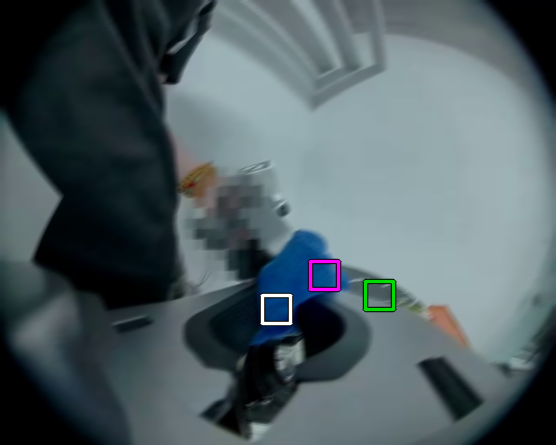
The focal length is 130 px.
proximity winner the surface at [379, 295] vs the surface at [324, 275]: the surface at [324, 275]
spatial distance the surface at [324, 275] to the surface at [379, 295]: 53.3 centimetres
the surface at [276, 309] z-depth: 7.8 centimetres
